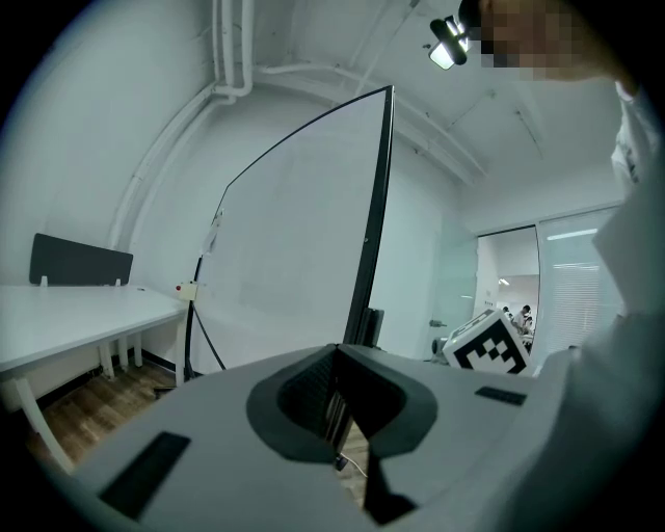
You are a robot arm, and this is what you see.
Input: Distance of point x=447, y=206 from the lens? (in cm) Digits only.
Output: 197.8
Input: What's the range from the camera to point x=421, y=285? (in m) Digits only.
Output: 1.679
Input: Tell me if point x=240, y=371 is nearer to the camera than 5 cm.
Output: No
